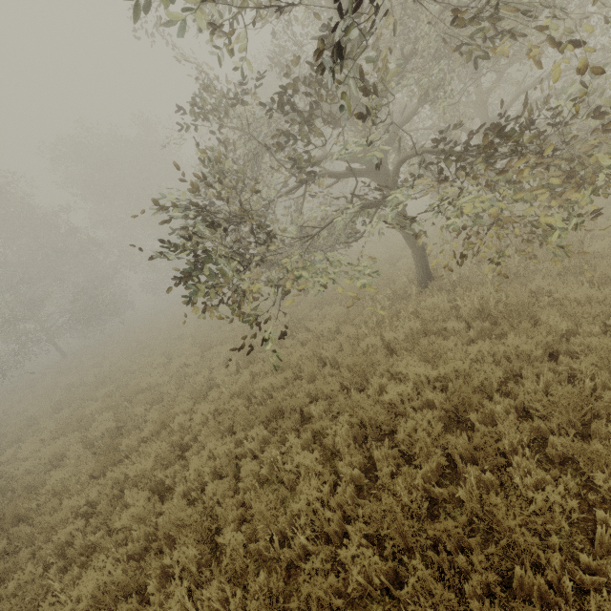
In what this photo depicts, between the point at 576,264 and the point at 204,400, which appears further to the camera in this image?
the point at 204,400

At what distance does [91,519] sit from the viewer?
19.5ft

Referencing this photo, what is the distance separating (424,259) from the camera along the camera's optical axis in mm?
9562

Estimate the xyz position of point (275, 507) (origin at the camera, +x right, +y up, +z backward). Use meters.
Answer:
(-0.48, -3.25, -4.91)

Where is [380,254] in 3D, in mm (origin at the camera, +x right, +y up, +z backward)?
(3929, 2678, -16016)

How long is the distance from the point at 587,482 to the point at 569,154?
15.1 feet

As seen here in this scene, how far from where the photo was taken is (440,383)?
5465 millimetres

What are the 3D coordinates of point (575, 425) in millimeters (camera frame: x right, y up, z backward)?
(3607, -1602, -4086)

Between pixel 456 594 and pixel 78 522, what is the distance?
255 inches

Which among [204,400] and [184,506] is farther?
[204,400]

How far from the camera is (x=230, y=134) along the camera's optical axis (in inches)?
1000

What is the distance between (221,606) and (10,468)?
9895 mm

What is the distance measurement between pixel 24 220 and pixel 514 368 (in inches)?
1252

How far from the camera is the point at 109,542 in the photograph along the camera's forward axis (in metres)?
5.18

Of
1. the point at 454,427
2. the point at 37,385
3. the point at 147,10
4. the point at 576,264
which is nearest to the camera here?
the point at 147,10

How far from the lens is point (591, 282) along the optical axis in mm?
6996

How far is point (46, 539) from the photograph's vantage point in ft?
19.8

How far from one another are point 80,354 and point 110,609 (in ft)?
86.4

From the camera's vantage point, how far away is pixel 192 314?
78.1 feet

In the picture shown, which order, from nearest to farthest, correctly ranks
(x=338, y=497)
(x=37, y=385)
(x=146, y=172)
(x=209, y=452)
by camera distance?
(x=338, y=497) → (x=209, y=452) → (x=37, y=385) → (x=146, y=172)

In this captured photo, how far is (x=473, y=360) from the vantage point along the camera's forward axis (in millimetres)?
5859

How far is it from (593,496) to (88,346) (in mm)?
34309

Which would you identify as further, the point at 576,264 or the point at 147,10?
the point at 576,264
